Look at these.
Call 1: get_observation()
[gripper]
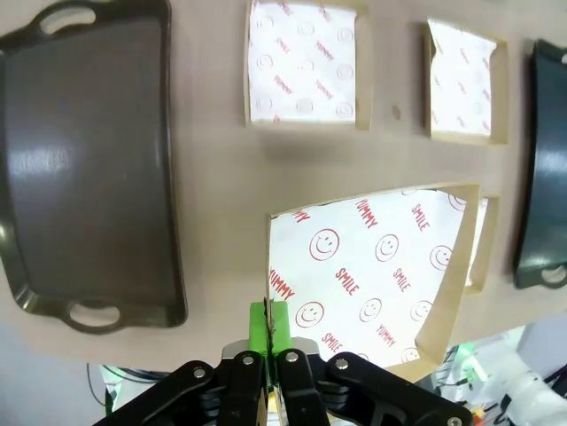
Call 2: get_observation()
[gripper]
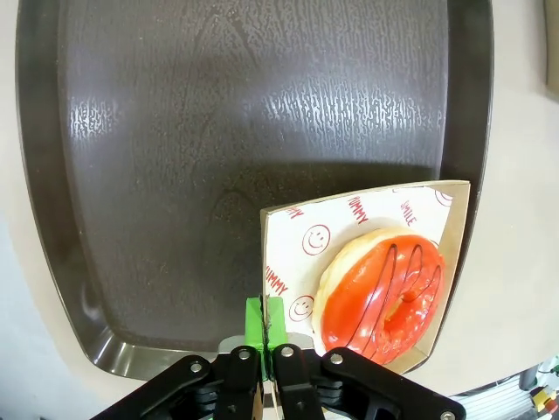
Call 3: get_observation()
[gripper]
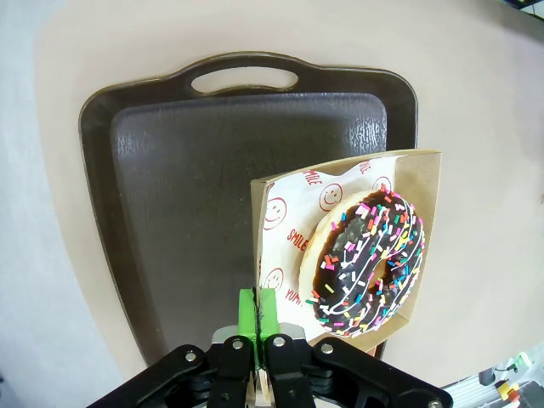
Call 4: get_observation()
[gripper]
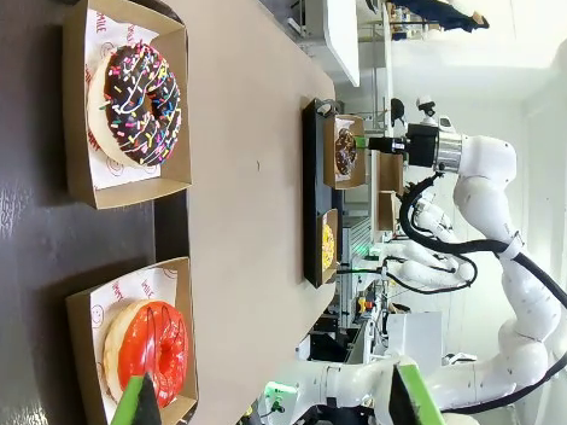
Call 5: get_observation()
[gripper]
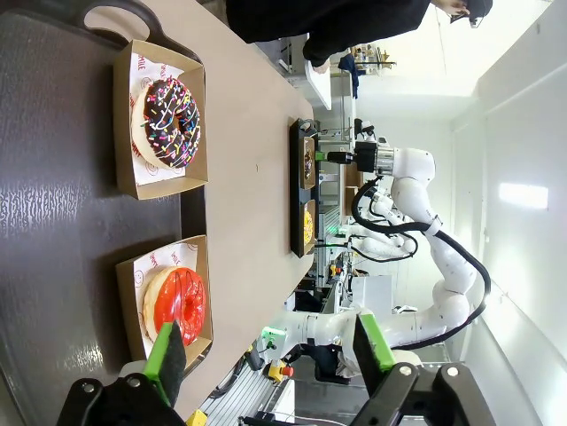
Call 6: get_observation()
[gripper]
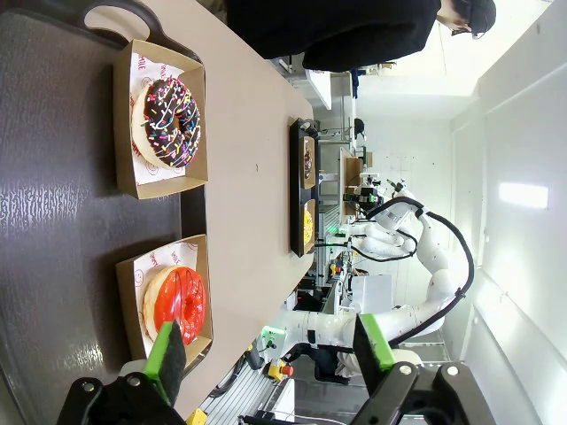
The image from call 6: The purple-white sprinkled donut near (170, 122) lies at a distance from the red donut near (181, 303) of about 18.7 centimetres.
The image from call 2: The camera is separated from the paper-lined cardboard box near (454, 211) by 17.3 centimetres.
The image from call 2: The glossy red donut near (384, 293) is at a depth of 15.7 centimetres.
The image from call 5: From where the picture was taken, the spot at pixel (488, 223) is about 297.9 centimetres away.
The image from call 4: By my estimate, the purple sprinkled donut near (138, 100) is 28.5 centimetres from the camera.
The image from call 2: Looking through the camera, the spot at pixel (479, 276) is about 23.3 centimetres away.
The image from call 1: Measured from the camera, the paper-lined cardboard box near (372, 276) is 17.1 centimetres away.
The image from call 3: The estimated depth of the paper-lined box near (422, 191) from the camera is 19.0 centimetres.
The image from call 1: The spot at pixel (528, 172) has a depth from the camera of 38.4 centimetres.
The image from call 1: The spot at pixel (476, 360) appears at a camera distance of 62.9 centimetres.
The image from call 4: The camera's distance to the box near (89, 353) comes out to 26.5 centimetres.
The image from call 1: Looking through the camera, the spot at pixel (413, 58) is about 33.1 centimetres away.
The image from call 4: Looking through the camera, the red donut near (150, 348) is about 31.5 centimetres away.
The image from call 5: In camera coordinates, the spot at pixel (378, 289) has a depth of 233.5 centimetres.
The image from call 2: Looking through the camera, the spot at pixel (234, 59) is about 16.4 centimetres away.
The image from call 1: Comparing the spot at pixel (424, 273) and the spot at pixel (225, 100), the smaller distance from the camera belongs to the spot at pixel (424, 273).
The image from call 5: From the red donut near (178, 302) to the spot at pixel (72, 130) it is 19.9 centimetres.
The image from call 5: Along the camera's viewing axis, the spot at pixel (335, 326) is 104.2 centimetres out.
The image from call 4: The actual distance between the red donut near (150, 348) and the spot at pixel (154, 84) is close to 19.9 centimetres.
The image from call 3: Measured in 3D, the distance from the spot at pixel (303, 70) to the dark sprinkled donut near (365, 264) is 15.2 centimetres.
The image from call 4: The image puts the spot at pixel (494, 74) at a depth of 352.5 centimetres.
